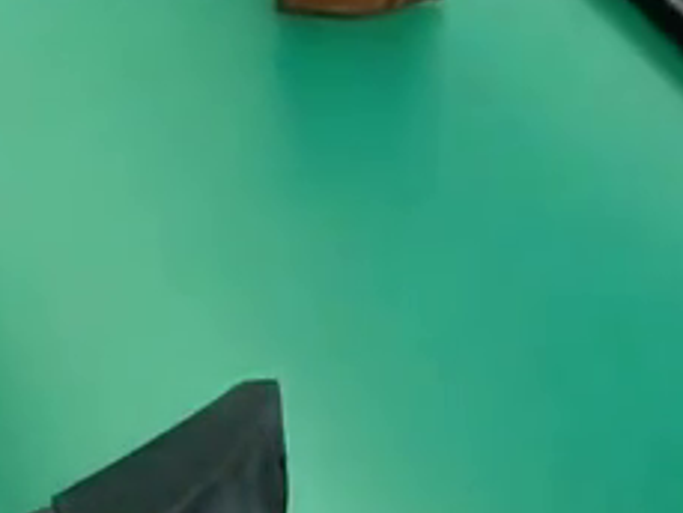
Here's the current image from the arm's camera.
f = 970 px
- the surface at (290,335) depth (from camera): 0.338 m
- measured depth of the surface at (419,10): 0.444 m
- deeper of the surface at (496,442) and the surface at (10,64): the surface at (10,64)
